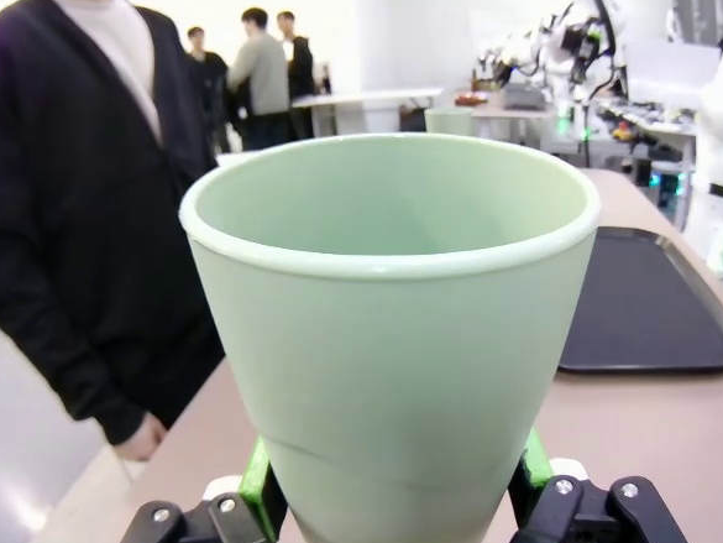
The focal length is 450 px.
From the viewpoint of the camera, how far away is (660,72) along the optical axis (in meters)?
1.766

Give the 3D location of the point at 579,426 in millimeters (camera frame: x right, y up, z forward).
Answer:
(173, -122, 314)

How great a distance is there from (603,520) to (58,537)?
1.678 meters

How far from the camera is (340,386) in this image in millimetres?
68

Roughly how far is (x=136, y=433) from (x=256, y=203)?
1.881ft

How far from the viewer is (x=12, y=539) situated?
1009 millimetres

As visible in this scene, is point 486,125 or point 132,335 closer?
point 132,335

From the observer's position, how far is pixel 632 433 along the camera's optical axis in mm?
294

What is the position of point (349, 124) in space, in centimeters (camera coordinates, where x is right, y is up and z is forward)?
(-10.1, 120.7, 355.6)

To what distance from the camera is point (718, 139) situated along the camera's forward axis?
0.650 meters

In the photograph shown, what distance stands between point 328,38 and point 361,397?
4106 mm

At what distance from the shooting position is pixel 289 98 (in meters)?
3.272

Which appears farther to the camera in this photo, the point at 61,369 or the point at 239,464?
the point at 61,369

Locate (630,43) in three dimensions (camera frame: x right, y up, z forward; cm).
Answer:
(141.3, 120.4, 184.7)

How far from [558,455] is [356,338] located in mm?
298

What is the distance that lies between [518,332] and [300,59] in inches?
145.12

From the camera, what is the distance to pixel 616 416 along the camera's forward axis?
315mm

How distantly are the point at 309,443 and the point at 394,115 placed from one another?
12.613ft

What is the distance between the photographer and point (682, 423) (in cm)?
28.9

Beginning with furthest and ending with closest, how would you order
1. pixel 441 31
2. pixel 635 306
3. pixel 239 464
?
pixel 441 31 → pixel 635 306 → pixel 239 464

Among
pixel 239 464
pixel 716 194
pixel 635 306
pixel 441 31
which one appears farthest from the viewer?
pixel 441 31

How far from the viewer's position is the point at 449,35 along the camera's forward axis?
13.442 feet

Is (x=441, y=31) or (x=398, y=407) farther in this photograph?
(x=441, y=31)
